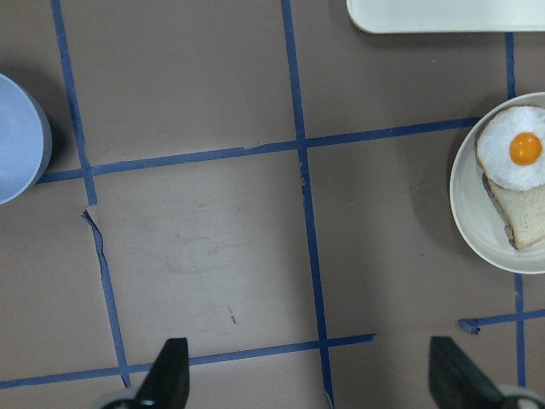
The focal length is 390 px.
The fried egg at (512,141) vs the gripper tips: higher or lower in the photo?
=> Higher.
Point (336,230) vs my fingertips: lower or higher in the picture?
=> Higher.
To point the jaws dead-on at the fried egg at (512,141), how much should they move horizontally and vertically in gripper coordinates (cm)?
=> 23.8 cm to the right, then 9.7 cm up.
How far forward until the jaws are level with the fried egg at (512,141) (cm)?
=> 27.3 cm.
